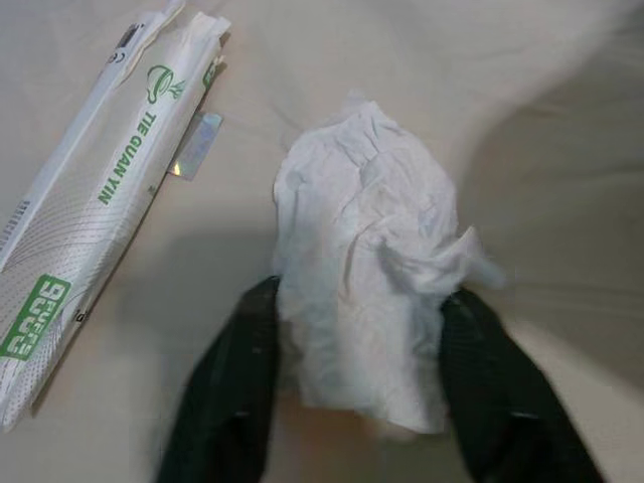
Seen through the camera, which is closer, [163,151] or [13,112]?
[163,151]

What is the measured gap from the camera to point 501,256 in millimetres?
99

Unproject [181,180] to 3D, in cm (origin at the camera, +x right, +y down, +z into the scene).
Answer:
(-4.4, -1.9, 12.6)

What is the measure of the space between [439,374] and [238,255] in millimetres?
60

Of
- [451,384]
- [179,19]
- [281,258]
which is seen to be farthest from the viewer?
[179,19]

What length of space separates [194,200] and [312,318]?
0.188 feet

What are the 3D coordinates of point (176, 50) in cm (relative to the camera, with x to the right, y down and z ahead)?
(-4.8, -6.2, 13.2)

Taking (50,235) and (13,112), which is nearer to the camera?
(50,235)

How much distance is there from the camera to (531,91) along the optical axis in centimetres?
11.8

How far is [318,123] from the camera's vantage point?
0.122 m

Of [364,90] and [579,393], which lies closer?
[579,393]

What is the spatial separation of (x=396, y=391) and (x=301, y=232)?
4.5 centimetres

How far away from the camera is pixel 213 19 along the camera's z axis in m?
0.140

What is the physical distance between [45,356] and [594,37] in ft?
0.595

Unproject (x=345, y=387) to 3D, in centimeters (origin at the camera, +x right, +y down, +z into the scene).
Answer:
(0.5, 3.1, 8.5)

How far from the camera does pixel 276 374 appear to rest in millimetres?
89

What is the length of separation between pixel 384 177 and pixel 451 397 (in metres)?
0.056

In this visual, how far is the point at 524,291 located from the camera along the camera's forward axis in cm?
9.6

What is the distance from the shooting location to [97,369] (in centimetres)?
11.2

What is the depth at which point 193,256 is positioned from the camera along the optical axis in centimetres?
11.7

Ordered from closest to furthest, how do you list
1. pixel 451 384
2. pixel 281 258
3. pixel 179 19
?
pixel 451 384, pixel 281 258, pixel 179 19

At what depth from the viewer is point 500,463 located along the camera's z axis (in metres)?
0.071
